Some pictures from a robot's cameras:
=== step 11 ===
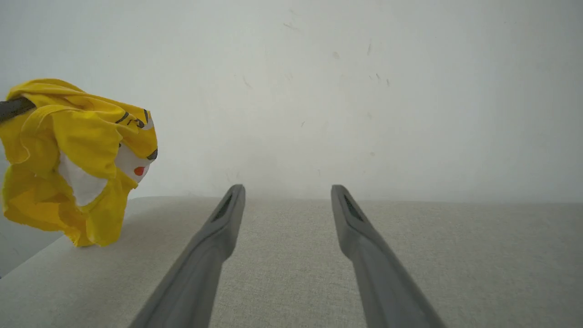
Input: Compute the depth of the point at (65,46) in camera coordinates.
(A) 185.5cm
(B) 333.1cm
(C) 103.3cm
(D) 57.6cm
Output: D
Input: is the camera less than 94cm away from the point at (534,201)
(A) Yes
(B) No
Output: A
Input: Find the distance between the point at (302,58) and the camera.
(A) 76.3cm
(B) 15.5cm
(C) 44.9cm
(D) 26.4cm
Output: C
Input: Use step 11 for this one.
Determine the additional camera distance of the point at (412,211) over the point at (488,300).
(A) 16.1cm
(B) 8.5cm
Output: A
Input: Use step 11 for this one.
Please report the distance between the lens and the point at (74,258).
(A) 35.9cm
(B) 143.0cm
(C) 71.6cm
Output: A
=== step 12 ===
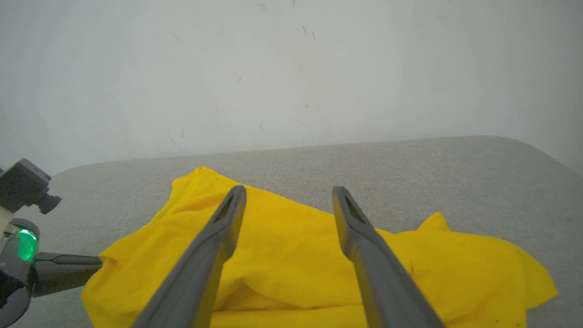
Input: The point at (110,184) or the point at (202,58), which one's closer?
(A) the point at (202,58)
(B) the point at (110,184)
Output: B
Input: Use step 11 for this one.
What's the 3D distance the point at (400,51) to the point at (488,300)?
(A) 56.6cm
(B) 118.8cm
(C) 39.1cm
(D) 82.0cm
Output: C
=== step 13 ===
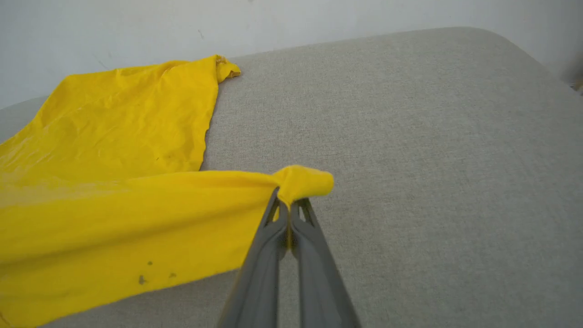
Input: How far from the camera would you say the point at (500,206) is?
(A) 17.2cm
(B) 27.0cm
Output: A
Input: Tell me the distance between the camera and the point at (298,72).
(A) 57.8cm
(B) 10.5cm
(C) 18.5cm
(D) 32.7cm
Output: D
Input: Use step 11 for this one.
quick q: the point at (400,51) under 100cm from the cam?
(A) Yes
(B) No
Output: A
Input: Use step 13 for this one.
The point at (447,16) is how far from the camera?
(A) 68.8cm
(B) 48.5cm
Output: B
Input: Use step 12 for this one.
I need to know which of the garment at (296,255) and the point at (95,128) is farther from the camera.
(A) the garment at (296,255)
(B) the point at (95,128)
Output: B
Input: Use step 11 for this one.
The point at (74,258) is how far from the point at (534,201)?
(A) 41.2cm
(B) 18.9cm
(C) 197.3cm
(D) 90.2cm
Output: D
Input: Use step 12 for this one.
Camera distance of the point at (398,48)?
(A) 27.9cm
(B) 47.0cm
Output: B
